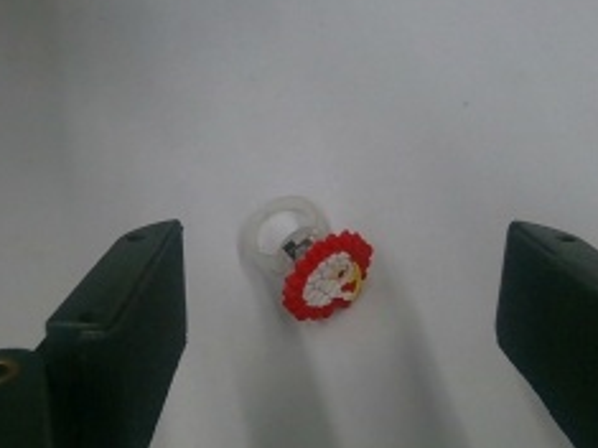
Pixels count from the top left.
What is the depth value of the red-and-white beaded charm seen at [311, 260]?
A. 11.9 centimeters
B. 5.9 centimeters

A. 11.9 centimeters

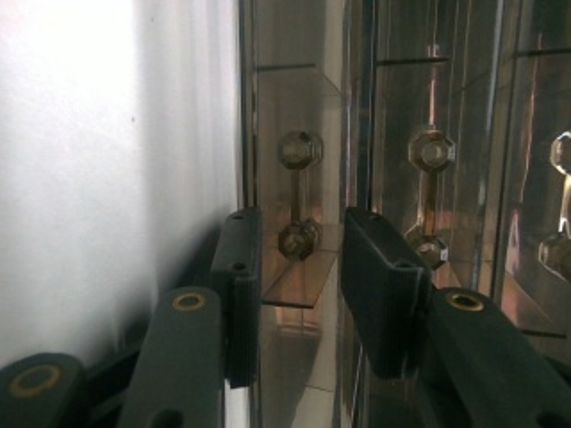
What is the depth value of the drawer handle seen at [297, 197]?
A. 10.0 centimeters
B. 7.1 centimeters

A. 10.0 centimeters

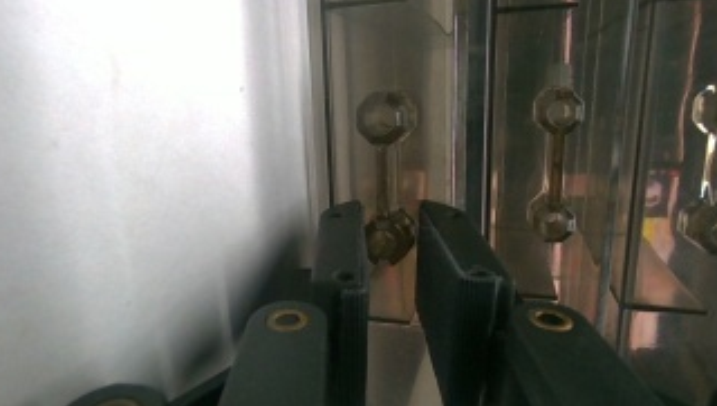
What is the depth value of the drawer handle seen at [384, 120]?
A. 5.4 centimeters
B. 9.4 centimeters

B. 9.4 centimeters

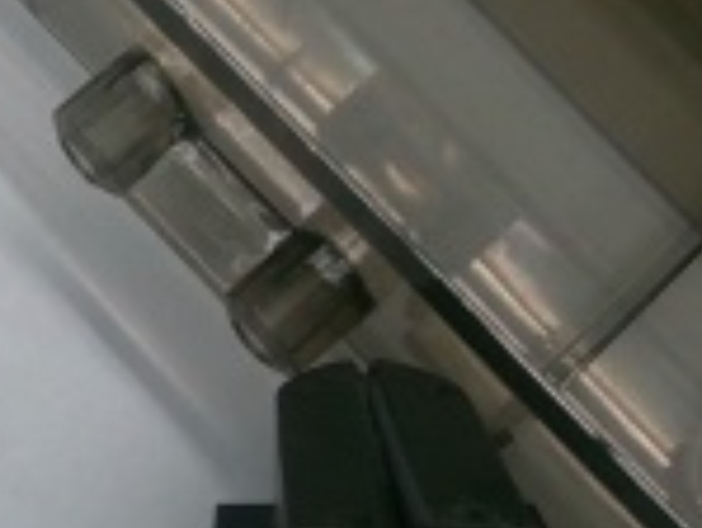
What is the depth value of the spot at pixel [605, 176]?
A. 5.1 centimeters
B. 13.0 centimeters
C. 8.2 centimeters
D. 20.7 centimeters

B. 13.0 centimeters

